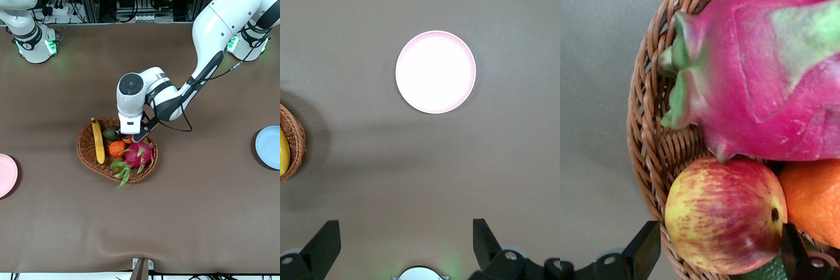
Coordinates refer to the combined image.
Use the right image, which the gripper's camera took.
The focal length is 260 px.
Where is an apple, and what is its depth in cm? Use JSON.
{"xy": [724, 215], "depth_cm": 13.0}
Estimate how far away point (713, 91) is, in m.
0.109
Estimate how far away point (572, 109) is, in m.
0.206
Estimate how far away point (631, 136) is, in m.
0.149
